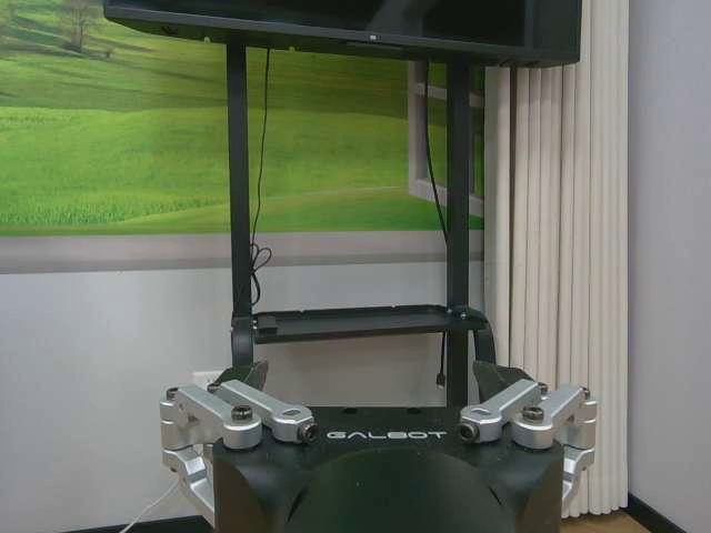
i need the depth for point (40, 504)
Report lengths in inches. Return JSON.
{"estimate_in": 40.4}
How far back from the lens is point (674, 373)? Report lengths in inches. Return JSON.
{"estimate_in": 40.8}
Is point (419, 395) farther from the camera than point (206, 86)? Return JSON.
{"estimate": true}
